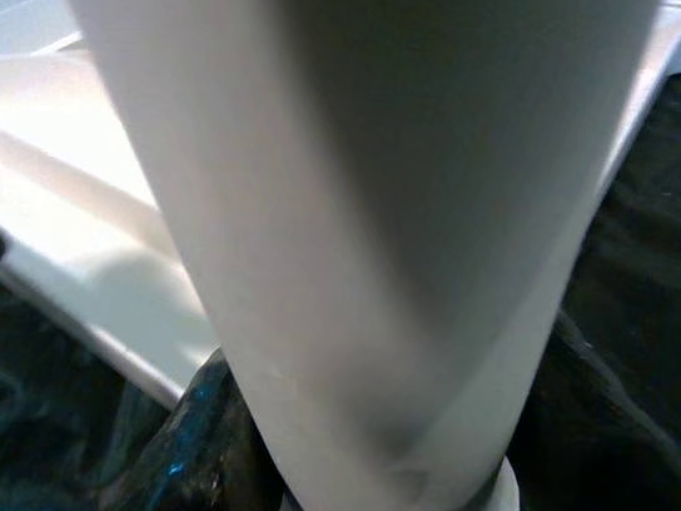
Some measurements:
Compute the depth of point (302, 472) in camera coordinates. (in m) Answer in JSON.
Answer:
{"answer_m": 0.062}
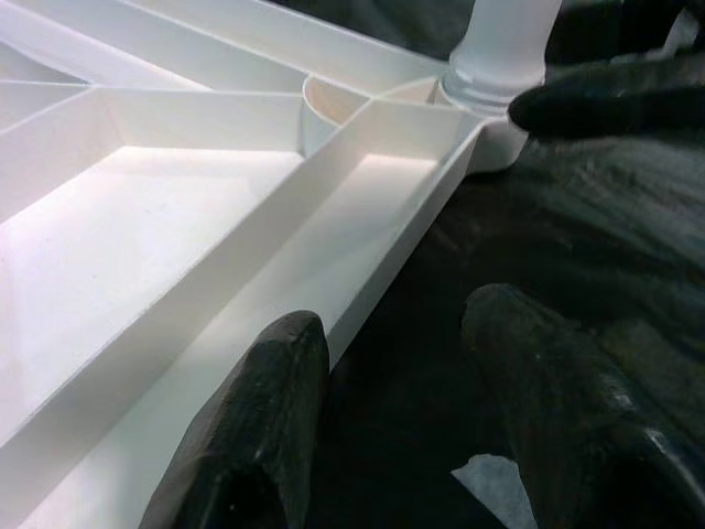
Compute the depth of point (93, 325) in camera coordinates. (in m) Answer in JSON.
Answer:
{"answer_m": 0.136}
